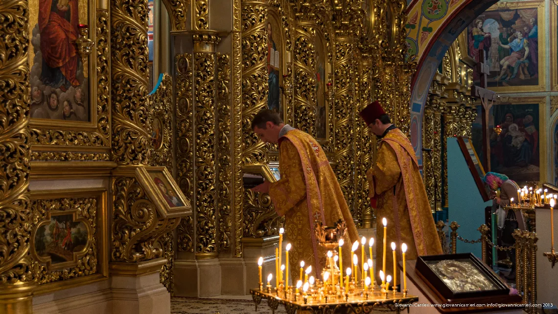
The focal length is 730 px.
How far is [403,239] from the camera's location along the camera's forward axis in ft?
22.5

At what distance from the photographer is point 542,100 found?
1042 inches

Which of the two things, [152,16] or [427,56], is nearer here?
[152,16]

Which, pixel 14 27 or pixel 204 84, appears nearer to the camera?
pixel 14 27

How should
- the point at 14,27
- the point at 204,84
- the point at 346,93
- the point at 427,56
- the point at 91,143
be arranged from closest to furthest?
the point at 14,27
the point at 91,143
the point at 204,84
the point at 346,93
the point at 427,56

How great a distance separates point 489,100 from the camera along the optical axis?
19.8m

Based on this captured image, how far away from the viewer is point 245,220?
24.9 feet

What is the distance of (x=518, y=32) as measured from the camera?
26969 millimetres

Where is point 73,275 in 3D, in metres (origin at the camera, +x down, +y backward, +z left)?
(0.80, -4.88, 1.38)

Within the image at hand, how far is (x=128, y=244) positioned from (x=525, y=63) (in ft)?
79.9

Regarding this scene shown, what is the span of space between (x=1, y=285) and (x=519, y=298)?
271cm

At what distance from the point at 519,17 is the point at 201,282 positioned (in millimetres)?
22923

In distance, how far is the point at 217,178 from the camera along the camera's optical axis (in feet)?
24.5

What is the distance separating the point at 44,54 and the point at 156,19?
349cm

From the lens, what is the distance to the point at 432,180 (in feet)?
59.4

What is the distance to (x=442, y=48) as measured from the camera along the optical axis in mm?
15164

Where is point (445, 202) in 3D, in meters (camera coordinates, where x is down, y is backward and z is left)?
(1.25, -20.12, -4.62)

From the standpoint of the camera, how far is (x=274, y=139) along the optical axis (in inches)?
209

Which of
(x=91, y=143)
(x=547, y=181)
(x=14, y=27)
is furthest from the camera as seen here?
(x=547, y=181)

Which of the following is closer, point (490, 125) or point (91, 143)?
point (91, 143)

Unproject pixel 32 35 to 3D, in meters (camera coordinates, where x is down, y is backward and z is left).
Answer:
(-0.77, -4.63, 1.57)

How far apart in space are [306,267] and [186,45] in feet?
10.1

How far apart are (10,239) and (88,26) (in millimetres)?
1788
